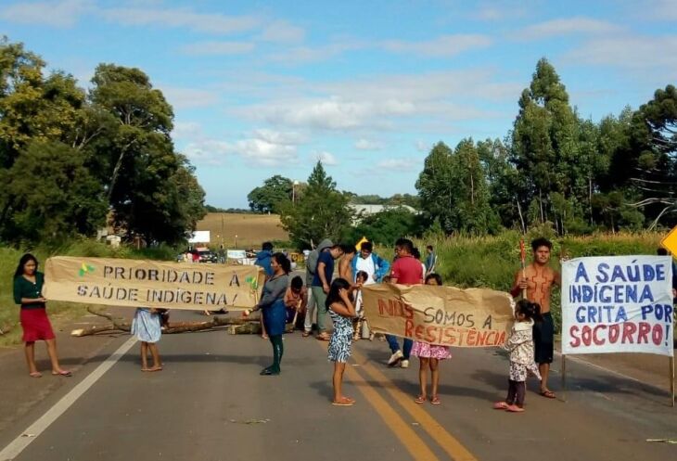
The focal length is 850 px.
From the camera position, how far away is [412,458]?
7078 millimetres

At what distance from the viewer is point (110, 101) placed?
2143 inches

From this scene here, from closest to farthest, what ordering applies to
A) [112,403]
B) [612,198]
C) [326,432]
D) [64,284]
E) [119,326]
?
[326,432]
[112,403]
[64,284]
[119,326]
[612,198]

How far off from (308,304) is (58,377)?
6.32 m

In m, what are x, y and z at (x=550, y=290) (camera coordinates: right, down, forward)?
(2.56, 0.73, 10.23)

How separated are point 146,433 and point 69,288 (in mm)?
4922

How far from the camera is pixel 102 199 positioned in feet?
169

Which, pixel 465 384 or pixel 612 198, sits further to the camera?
pixel 612 198

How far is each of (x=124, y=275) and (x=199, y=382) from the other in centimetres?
231

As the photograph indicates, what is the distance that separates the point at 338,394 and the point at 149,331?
3811 mm

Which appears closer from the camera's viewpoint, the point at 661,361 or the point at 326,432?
the point at 326,432

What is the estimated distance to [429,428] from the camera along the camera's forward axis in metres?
8.29

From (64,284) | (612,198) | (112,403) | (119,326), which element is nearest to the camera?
(112,403)

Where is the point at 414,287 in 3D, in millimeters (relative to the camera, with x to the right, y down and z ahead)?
(890, 666, 9977)

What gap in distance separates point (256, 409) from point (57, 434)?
2.15 metres

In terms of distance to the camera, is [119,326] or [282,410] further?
[119,326]

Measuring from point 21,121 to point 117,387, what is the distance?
116 feet

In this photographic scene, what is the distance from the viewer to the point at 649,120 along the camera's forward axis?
46.7 m

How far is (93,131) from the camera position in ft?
163

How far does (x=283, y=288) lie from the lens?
11695 millimetres

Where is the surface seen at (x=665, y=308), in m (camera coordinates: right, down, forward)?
(3.79, 0.90, 9.83)

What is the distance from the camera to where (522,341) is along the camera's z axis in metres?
9.37

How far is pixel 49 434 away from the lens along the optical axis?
26.5ft
